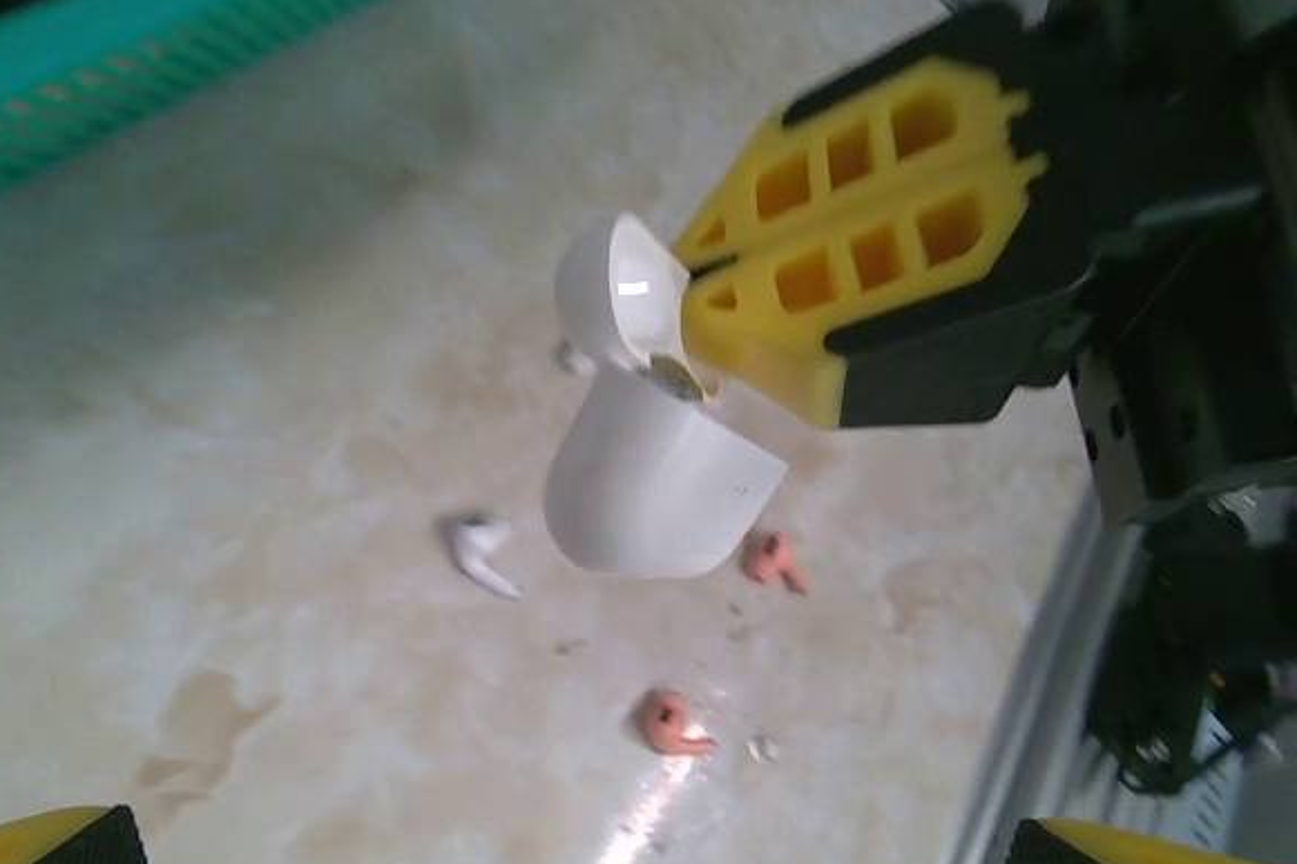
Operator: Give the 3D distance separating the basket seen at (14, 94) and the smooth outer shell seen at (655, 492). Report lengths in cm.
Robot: About 17.1 centimetres
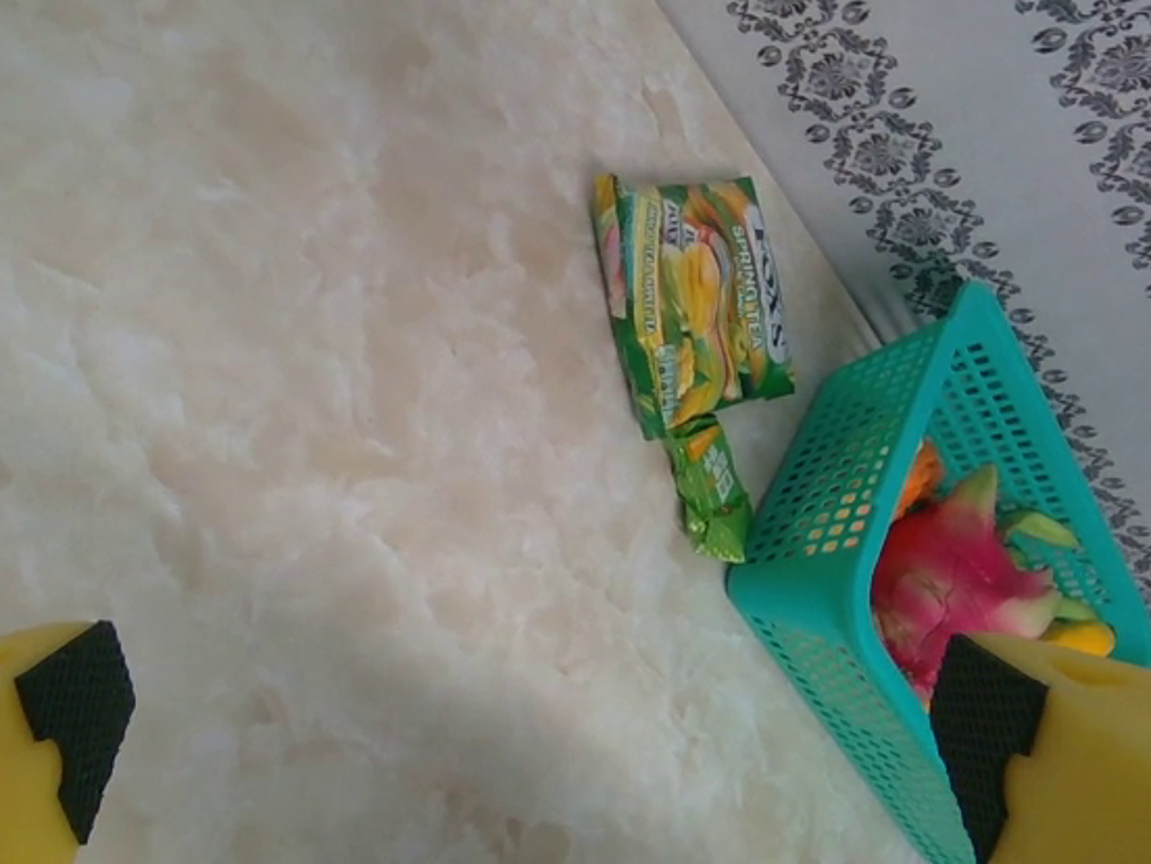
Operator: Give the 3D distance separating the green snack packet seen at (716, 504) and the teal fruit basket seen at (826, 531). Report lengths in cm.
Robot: About 5.7 centimetres
